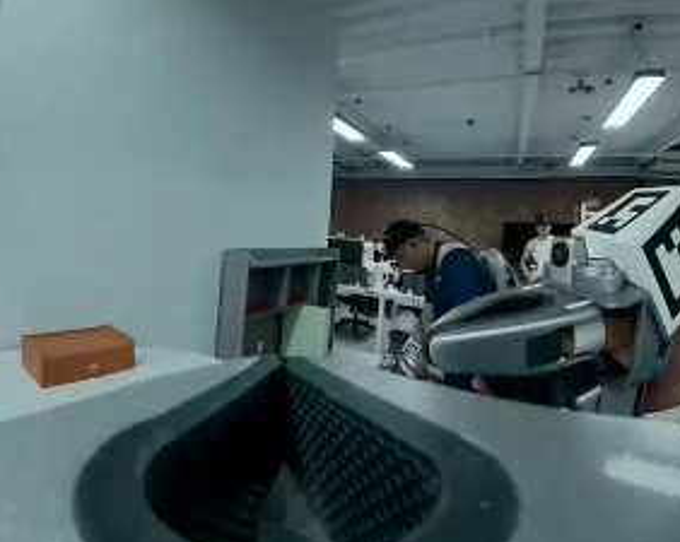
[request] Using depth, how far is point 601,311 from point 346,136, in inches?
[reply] Around 148.2 inches, point to point.
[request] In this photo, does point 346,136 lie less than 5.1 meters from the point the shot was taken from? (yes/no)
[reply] yes
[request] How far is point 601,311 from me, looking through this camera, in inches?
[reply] Roughly 8.2 inches from the viewpoint.
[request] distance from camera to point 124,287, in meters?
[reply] Roughly 1.063 meters.
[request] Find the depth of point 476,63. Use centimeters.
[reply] The camera is 269.3 centimeters from point 476,63.
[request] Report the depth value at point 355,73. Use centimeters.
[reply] About 303.9 centimeters.
